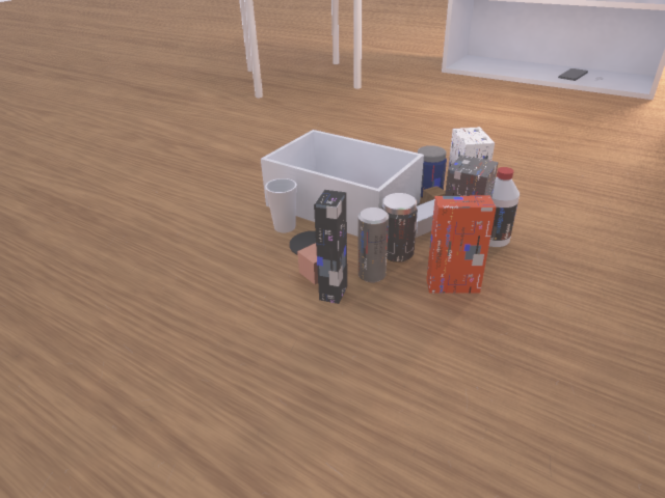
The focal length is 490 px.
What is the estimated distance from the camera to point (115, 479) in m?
0.605

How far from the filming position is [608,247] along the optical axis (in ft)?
3.222

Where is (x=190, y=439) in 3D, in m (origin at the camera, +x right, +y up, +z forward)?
(-0.187, -0.251, 0.649)

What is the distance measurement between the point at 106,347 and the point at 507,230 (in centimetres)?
75.9

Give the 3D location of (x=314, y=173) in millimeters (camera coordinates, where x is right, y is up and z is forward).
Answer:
(-38, 156, 1021)

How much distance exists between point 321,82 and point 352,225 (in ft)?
3.703

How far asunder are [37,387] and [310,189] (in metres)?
0.604

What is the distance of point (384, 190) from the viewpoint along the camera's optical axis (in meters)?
0.969

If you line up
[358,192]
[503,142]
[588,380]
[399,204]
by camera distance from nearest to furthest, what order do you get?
[588,380] → [399,204] → [358,192] → [503,142]

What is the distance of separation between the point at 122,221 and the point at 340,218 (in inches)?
23.38

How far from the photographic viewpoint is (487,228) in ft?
2.622

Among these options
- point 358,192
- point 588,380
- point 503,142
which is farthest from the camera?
point 503,142

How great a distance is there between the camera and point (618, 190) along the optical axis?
1.174 m

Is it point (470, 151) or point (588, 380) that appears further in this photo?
point (470, 151)

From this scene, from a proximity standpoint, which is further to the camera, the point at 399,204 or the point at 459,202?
the point at 399,204

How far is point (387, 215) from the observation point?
0.850 metres

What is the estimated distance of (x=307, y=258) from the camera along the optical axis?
895 mm

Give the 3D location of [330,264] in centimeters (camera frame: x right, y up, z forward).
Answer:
(-0.3, -2.5, 81.7)

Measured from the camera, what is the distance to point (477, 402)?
686mm

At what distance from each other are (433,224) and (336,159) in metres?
0.462

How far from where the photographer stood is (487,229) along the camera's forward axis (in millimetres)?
800

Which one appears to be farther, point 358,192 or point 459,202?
point 358,192

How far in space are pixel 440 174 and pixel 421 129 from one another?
45.1cm
